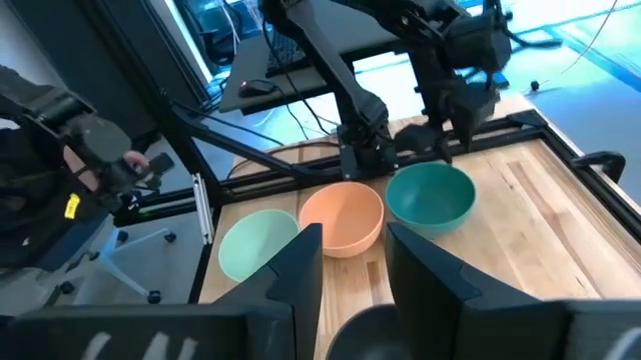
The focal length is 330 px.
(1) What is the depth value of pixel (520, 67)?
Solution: 2509mm
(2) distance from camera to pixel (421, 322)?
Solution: 76mm
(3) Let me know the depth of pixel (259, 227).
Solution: 621mm
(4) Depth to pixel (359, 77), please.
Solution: 2904mm
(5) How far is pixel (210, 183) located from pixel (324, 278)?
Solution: 347mm
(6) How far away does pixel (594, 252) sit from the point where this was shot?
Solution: 488mm
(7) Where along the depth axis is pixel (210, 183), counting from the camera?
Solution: 733mm
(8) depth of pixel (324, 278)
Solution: 568mm
